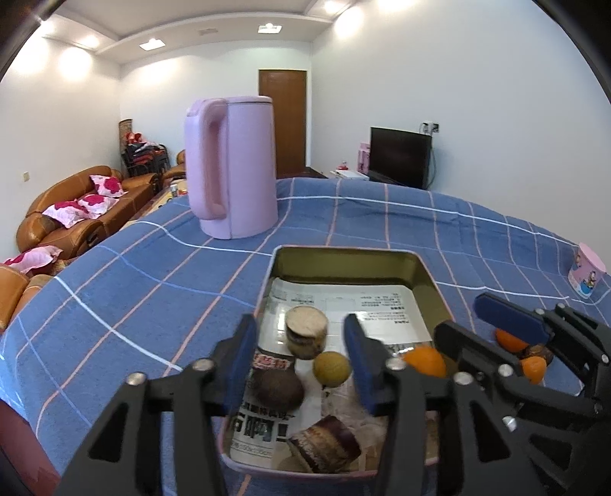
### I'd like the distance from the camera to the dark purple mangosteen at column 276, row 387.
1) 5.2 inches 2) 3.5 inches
1) 5.2 inches

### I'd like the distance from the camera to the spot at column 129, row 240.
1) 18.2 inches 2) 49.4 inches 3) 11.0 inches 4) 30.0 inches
3) 11.0 inches

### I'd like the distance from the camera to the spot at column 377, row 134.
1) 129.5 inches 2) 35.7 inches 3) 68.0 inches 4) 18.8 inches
3) 68.0 inches

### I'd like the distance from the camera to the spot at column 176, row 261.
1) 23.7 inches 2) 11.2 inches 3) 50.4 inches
2) 11.2 inches

